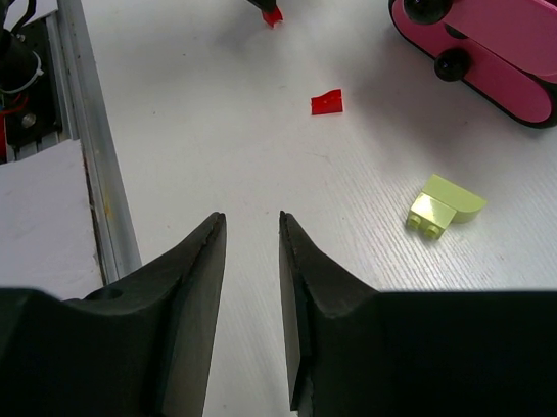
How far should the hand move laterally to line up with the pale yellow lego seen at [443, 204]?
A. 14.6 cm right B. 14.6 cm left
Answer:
A
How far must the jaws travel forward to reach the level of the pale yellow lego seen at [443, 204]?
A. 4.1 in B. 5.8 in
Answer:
A
